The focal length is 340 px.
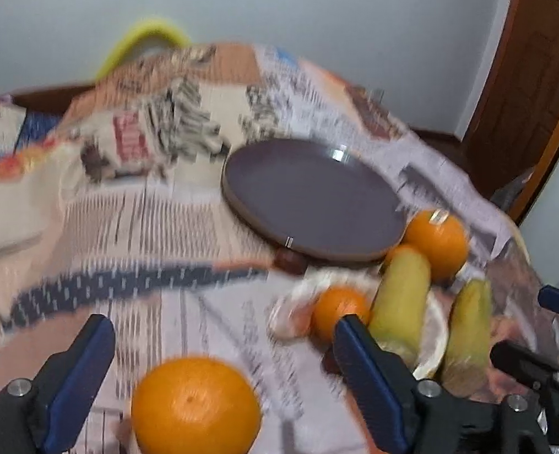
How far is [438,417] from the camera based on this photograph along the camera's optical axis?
2.46 inches

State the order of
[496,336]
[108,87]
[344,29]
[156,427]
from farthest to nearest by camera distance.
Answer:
[344,29] → [108,87] → [496,336] → [156,427]

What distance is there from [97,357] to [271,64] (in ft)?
2.342

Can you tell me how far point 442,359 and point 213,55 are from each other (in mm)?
654

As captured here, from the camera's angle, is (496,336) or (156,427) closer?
(156,427)

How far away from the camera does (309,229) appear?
0.307 m

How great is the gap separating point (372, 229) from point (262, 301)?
15.0 cm

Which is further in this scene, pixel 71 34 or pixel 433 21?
pixel 433 21

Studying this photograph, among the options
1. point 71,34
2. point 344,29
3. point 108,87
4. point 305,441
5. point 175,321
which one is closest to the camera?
point 305,441

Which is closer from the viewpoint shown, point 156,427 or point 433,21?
point 156,427

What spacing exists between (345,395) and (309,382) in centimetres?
2.4

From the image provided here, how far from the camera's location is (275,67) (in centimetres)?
67.4

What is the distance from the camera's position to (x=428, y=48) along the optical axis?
5.679ft

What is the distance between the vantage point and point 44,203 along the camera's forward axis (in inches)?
10.81

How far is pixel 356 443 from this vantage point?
0.163 metres

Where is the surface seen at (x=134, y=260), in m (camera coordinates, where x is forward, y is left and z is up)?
(0.229, 0.105, -0.024)

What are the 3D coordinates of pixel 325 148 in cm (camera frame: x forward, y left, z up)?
(40.9, -5.8, 9.6)

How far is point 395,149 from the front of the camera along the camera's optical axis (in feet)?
1.688

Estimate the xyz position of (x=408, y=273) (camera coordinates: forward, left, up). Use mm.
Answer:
(229, -93, -33)

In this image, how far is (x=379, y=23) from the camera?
1541 mm

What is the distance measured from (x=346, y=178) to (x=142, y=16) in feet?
4.336

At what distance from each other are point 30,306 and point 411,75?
85.69 inches

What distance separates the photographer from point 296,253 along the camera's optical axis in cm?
26.9
